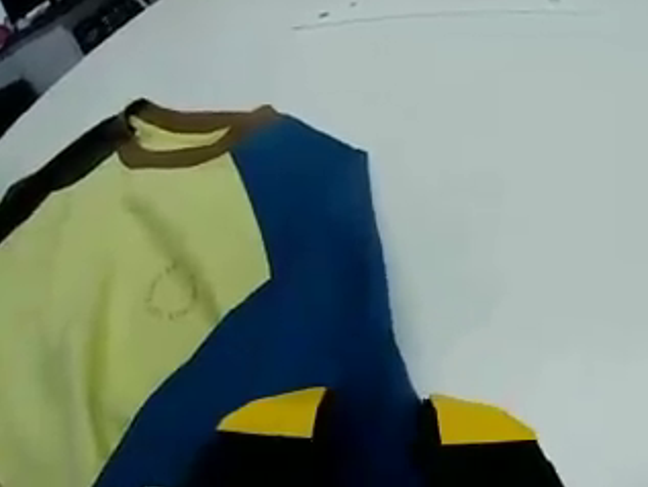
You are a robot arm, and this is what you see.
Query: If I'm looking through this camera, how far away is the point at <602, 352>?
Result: Around 12.5 cm
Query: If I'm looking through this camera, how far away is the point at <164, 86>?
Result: Around 38.0 cm
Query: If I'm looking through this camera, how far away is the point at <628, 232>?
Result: Around 15.0 cm
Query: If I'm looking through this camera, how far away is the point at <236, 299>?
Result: Around 18.1 cm
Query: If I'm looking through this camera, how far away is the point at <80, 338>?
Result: Around 19.3 cm
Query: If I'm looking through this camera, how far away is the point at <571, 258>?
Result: Around 15.2 cm
